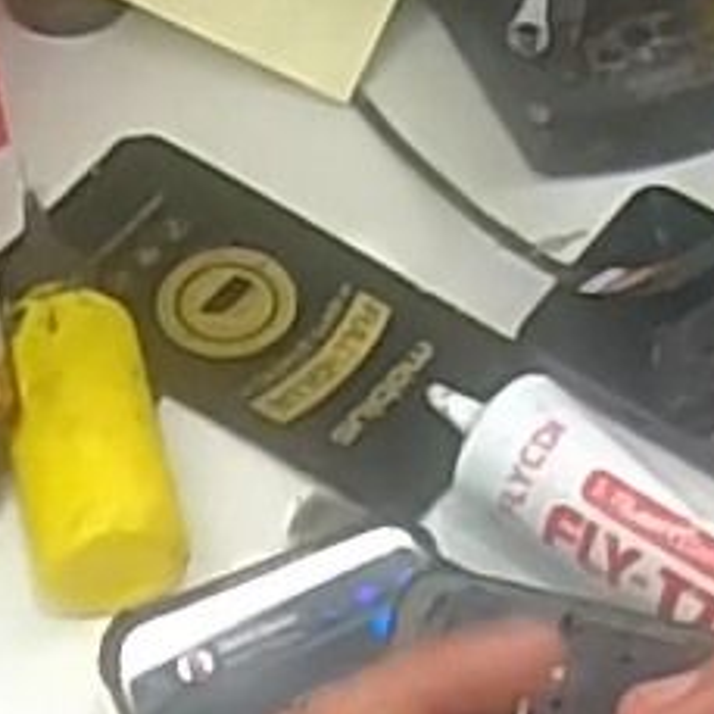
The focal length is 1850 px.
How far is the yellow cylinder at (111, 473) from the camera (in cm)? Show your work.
Endpoints: (51, 287), (121, 612)
Physical size ≈ 8.0 cm
Size in pixels = √((121 - 51)² + (612 - 287)²) = 332 px
Distance = focal length · physical size / size in pixels = 1850 · 8.0 / 332 = 44.6 cm
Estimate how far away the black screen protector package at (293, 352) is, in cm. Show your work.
Endpoints: (26, 213), (455, 467)
Physical size ≈ 13.4 cm
Size in pixels = √((455 - 26)² + (467 - 213)²) = 499 px
Distance = focal length · physical size / size in pixels = 1850 · 13.4 / 499 = 49.7 cm
